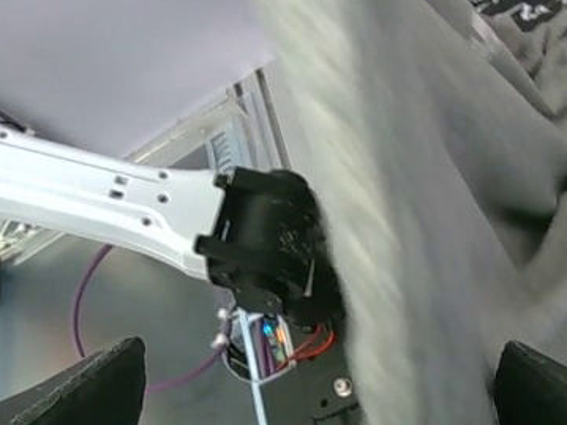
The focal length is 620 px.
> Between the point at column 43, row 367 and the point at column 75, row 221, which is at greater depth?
point at column 43, row 367
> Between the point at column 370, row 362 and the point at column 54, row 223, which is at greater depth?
point at column 54, row 223
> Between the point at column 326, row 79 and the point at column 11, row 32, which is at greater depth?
point at column 11, row 32
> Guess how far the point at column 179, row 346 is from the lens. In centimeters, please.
58.1
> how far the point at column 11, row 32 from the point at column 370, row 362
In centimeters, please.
63.2
